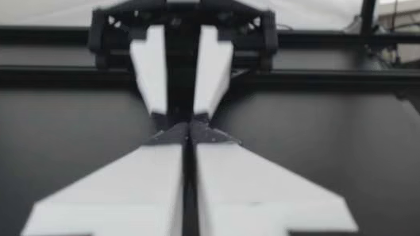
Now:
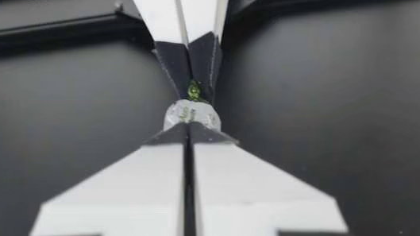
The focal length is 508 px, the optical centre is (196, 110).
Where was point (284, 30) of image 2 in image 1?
[260, 101]
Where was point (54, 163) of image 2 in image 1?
[65, 170]
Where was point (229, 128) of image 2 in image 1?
hidden
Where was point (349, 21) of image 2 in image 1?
[312, 102]
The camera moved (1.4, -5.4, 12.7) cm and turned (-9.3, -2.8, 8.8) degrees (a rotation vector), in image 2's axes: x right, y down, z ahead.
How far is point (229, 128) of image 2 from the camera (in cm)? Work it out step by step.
Match in image 1: hidden, so can't triangulate
Depth ≈ 46.5 cm
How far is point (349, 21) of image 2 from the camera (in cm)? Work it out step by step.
Match in image 1: (312, 102)
Lens distortion: small
Corrected for the turn = (312, 102) rotated by (9.3, 2.8, -8.8) degrees = (332, -2)
Parallax in y = -2 − 21 = -23 px
Pixels from centre = -2 − 110 = -112 px
Depth = (focal length × move down − pixels from centre × move ahead) / parallax = (508 × (-5.4) − (-112) × 12.7) / (-23) = (-2743.2 − (-1422.4)) / (-23) = -1320.8 / (-23) = 57.4 cm
